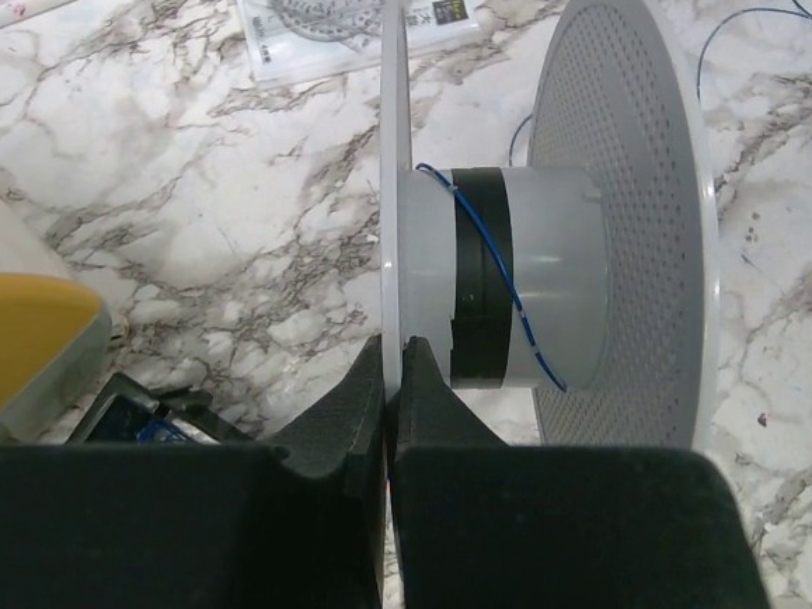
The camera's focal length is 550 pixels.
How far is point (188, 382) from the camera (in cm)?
38.5
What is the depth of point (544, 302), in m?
0.162
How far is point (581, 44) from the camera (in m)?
0.171
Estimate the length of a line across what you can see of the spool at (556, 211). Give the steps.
Real size ≈ 6.7 cm
Edges: (382, 211), (714, 211)
Size in the image = 714 - 382 = 332 px
